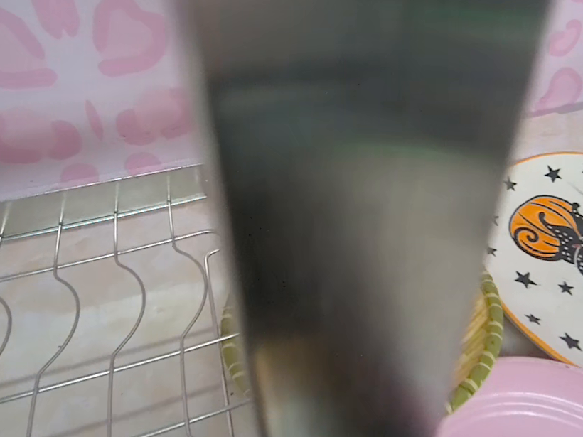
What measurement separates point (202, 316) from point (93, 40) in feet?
0.715

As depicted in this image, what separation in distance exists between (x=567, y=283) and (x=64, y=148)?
1.384 feet

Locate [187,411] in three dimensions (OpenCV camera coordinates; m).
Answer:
(-0.060, 0.107, 0.303)

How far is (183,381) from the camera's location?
316mm

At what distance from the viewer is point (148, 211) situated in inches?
17.07

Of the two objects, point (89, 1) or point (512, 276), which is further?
point (89, 1)

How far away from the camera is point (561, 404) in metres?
0.264

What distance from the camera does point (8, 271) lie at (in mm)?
394

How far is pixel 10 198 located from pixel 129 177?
0.099 metres

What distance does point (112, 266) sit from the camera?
15.31 inches

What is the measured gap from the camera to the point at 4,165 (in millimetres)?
433

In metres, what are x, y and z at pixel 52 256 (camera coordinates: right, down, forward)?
(-0.186, 0.026, 0.402)

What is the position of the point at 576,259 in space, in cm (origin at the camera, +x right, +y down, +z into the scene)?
(21.9, 2.9, 34.7)

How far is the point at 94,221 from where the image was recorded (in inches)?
16.84

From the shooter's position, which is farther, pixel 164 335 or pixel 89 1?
pixel 89 1

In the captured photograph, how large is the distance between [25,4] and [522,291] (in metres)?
0.406

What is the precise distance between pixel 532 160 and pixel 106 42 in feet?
1.223

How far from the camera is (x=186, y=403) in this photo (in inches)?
12.06

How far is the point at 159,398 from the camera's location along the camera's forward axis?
31.0cm
